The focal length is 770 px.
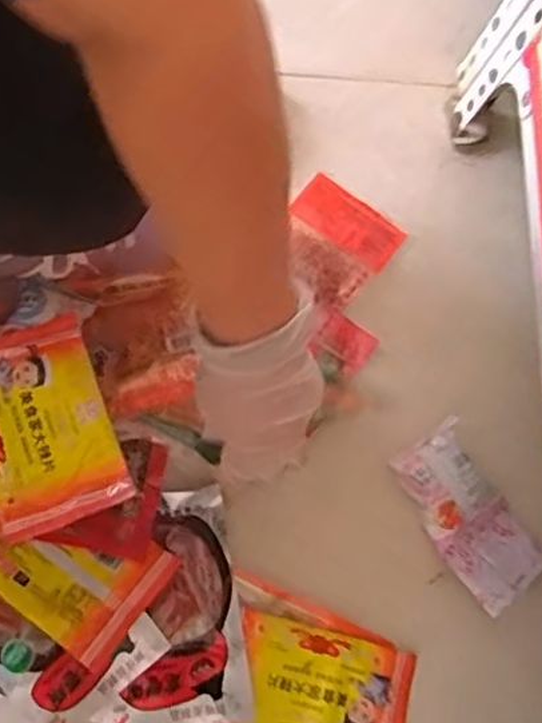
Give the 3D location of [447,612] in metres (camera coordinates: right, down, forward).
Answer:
(0.139, 0.201, 0.650)

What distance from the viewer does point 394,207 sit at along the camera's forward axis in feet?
2.473

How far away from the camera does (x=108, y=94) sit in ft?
0.961

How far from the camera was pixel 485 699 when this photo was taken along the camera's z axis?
639 mm

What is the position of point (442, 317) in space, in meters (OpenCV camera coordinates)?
(0.149, -0.039, 0.705)

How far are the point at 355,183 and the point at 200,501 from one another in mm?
340

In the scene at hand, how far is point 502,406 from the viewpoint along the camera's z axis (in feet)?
2.221

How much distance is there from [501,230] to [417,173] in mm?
96

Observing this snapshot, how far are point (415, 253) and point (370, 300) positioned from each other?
0.066 metres

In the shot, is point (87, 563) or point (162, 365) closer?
point (87, 563)

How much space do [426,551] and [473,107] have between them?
1.300 feet

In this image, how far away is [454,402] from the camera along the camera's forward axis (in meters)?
0.673

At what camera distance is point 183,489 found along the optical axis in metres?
0.626

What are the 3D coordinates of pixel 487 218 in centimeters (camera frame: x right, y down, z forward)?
(20.0, -13.4, 74.8)

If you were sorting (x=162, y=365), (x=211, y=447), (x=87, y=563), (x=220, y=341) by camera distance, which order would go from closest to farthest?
1. (x=220, y=341)
2. (x=211, y=447)
3. (x=87, y=563)
4. (x=162, y=365)

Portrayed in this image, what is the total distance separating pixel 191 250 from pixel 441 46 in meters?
0.536

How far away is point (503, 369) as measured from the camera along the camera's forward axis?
690 millimetres

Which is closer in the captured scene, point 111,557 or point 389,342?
point 111,557

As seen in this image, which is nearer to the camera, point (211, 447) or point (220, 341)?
point (220, 341)

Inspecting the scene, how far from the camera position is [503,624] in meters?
0.652

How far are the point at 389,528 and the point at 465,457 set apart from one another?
0.084m

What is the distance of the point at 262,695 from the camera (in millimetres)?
598

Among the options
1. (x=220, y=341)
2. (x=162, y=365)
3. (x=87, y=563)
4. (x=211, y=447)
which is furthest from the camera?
(x=162, y=365)
